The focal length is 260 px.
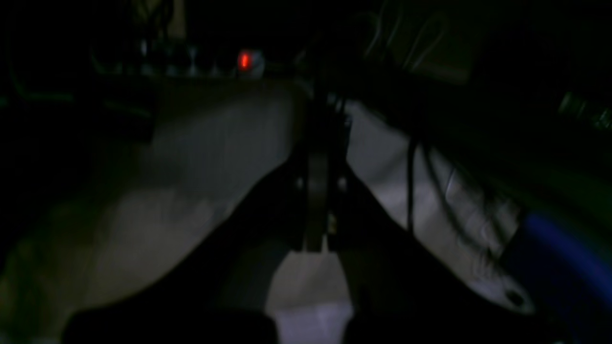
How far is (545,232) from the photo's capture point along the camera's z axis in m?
0.17

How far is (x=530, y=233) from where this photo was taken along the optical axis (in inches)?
7.02

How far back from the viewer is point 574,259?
15.7 cm

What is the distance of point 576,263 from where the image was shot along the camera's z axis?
0.16 meters

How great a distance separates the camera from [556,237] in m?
0.17

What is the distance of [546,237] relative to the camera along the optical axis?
17.1 centimetres
